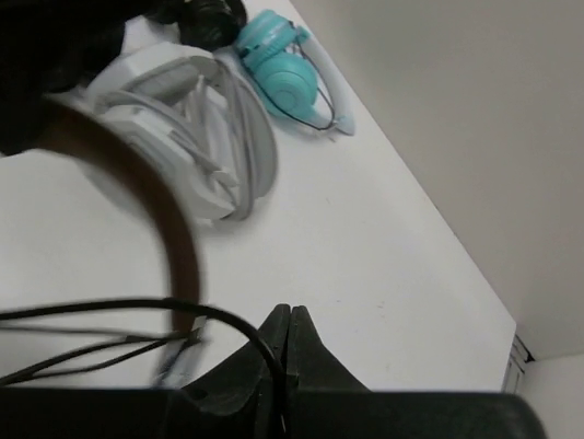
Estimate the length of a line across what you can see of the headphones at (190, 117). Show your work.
Real size: about 19.2 cm
Opposite edges: (129, 55), (264, 194)
Apparent size = sqrt((264 - 129)^2 + (194 - 55)^2) = 194 px
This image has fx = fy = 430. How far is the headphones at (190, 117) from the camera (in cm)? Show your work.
Distance from the camera = focal length * real size / apparent size = 430 * 19.2 / 194 = 42.6 cm
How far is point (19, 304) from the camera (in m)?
0.343
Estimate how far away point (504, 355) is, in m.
0.803
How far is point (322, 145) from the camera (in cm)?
66.2
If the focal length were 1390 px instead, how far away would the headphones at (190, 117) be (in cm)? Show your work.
Distance from the camera = focal length * real size / apparent size = 1390 * 19.2 / 194 = 137.6 cm
